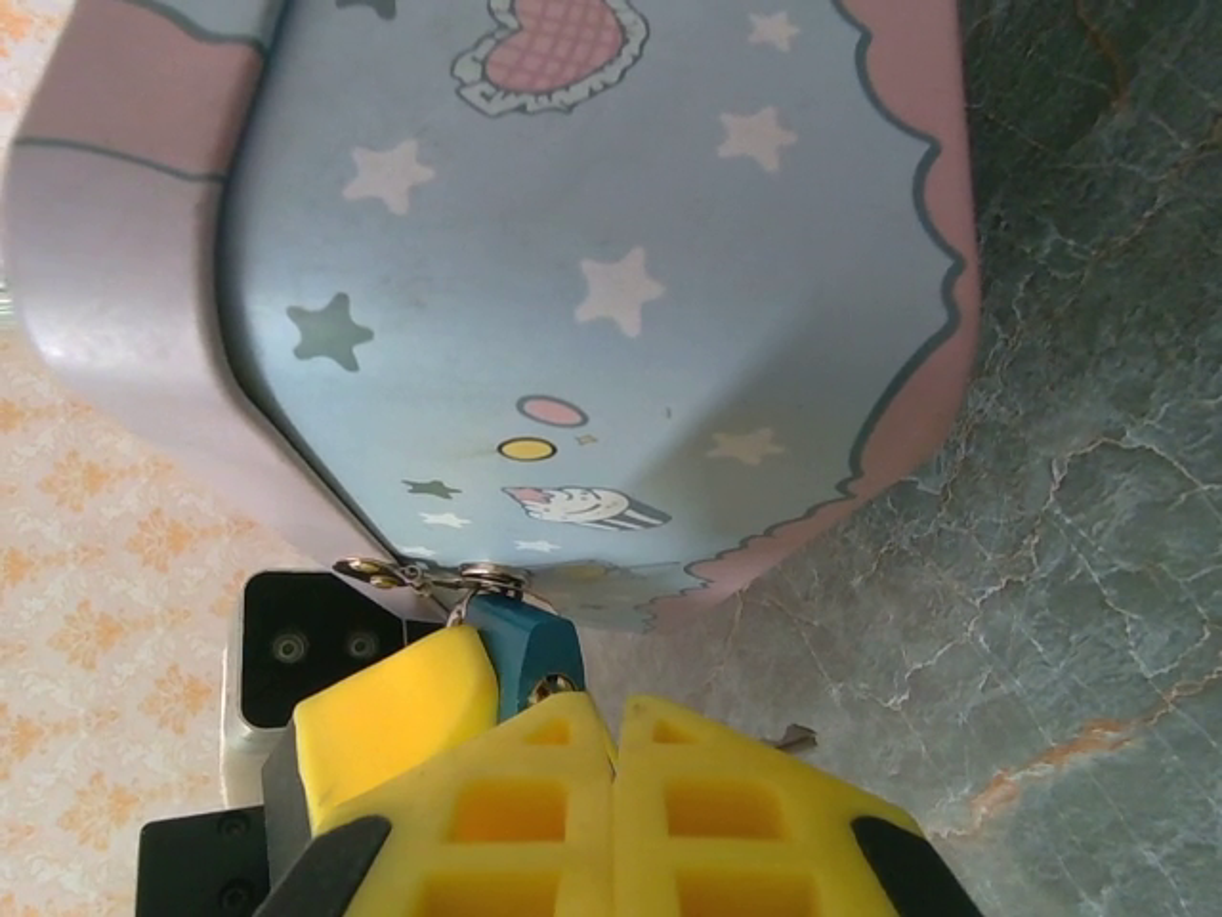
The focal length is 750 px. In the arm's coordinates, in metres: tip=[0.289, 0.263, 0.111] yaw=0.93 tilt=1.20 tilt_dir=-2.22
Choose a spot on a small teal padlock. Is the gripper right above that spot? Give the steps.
Small teal padlock: at (520, 646)
Where the gripper would land: (1152, 574)
Offset right in the picture ≈ -0.023 m
Offset up in the picture ≈ -0.001 m
Picture right, in the arm's axes = (cos(yaw), sin(yaw)) = (cos(0.93), sin(0.93)) = (0.598, 0.802)
Picture up, in the arm's axes = (-sin(yaw), cos(yaw)) = (-0.802, 0.598)
Move = offset right × picture right + offset up × picture up = -0.023 × (0.598, 0.802) + (-0.001) × (-0.802, 0.598) = (-0.013, -0.019) m
Goal = tip + move = (0.289, 0.263) + (-0.013, -0.019) = (0.276, 0.244) m
Distance to move = √((-0.013)² + (-0.019)²) = 0.023 m
Lined up (within 0.02 m)? 0.023 ≥ 0.02, so no
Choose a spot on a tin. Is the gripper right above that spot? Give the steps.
Tin: at (611, 287)
Where the gripper would land: (1152, 574)
Offset right in the picture ≈ 0.011 m (measured parallel to the ground, though from here the point appears left of the landing spot)
Offset up in the picture ≈ 0.058 m
Picture right, in the arm's axes = (cos(yaw), sin(yaw)) = (cos(0.93), sin(0.93)) = (0.598, 0.802)
Picture up, in the arm's axes = (-sin(yaw), cos(yaw)) = (-0.802, 0.598)
Move = offset right × picture right + offset up × picture up = 0.011 × (0.598, 0.802) + 0.058 × (-0.802, 0.598) = (-0.040, 0.044) m
Goal = tip + move = (0.289, 0.263) + (-0.040, 0.044) = (0.249, 0.307) m
Distance to move = √((-0.040)² + 0.044²) = 0.059 m
Lined up (within 0.02 m)? 0.059 ≥ 0.02, so no
